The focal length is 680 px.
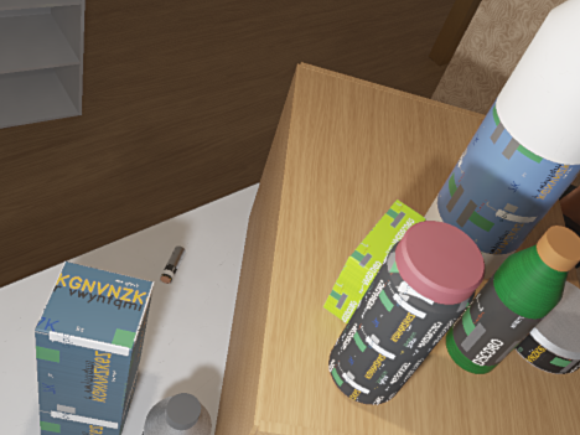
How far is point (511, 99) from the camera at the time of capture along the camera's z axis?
494 millimetres

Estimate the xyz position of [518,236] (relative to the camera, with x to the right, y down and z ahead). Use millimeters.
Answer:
(195, 16, 561)

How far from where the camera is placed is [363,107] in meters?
0.73

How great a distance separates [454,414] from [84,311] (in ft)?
0.99

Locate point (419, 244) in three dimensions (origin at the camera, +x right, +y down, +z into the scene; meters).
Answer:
(0.078, 0.016, 0.403)

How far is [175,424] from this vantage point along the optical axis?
1.988 ft

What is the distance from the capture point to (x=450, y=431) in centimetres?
50.1

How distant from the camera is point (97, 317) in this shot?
556 millimetres

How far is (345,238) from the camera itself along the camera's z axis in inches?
23.63

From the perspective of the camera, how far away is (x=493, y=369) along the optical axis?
0.55m

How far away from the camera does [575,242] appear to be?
45.1 cm
